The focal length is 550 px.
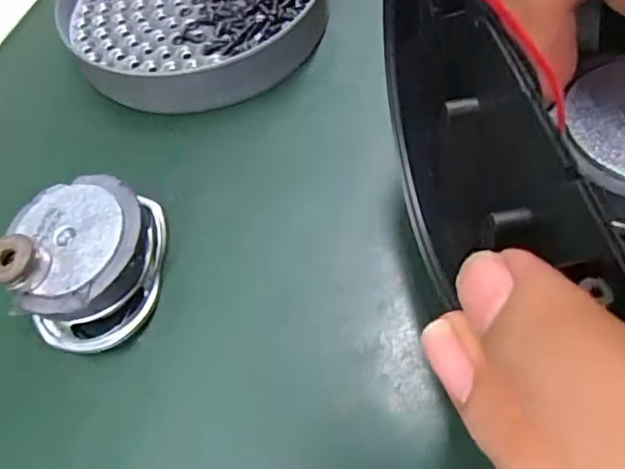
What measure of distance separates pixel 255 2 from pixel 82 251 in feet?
0.407

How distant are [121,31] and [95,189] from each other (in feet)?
0.318

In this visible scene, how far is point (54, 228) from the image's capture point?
0.161 meters

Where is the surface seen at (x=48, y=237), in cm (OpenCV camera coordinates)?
(-7.7, 0.1, 16.0)

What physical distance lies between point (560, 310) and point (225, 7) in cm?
19.4

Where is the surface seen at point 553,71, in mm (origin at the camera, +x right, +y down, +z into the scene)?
(55, -37, 124)

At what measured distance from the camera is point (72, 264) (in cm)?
15.5

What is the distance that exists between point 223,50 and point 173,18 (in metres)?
0.035

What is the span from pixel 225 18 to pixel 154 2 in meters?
0.038

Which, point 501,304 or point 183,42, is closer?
point 501,304

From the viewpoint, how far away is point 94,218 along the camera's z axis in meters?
0.160

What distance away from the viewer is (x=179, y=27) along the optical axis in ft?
0.735

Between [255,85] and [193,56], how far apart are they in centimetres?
2.8

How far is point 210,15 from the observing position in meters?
0.222

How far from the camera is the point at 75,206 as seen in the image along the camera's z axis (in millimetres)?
163

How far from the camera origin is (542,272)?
83 millimetres

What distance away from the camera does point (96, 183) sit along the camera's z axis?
166 millimetres

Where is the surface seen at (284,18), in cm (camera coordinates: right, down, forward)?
(-1.1, -8.5, 21.2)

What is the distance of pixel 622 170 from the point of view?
0.119 meters
